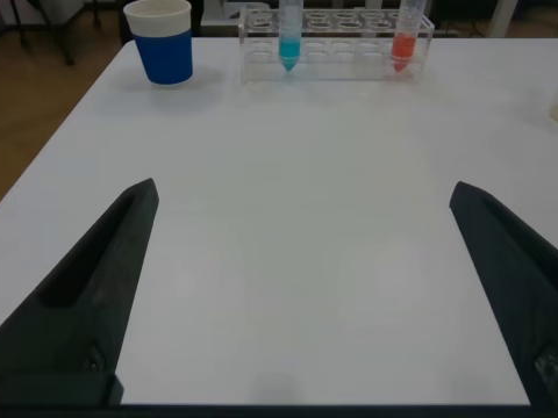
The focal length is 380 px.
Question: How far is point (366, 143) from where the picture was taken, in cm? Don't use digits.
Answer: Forty centimetres

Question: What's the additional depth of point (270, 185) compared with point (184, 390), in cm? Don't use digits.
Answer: Thirteen centimetres

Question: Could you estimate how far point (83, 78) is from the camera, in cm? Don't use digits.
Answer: Two hundred twelve centimetres

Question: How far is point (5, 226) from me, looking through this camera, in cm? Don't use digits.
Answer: Thirty-one centimetres

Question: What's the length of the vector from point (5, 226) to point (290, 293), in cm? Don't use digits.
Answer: Twenty-four centimetres

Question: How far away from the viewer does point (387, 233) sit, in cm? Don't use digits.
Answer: Thirty centimetres

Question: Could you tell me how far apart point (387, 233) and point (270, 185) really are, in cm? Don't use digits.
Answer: Eleven centimetres

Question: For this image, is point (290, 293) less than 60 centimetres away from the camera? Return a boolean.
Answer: True

